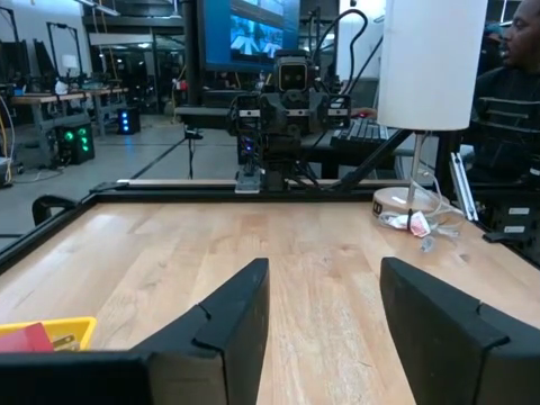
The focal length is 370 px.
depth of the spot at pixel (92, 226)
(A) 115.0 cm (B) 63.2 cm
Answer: (B) 63.2 cm
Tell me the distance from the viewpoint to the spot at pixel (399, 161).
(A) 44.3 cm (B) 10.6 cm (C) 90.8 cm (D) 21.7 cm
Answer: (C) 90.8 cm
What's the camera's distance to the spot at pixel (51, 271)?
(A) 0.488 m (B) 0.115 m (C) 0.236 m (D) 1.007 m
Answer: (A) 0.488 m
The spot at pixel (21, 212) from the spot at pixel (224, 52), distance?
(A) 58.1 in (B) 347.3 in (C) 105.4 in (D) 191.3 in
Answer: (C) 105.4 in
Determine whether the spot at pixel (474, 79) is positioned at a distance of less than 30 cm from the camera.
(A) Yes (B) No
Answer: (B) No
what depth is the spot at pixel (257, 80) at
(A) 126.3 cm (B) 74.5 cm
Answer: (A) 126.3 cm
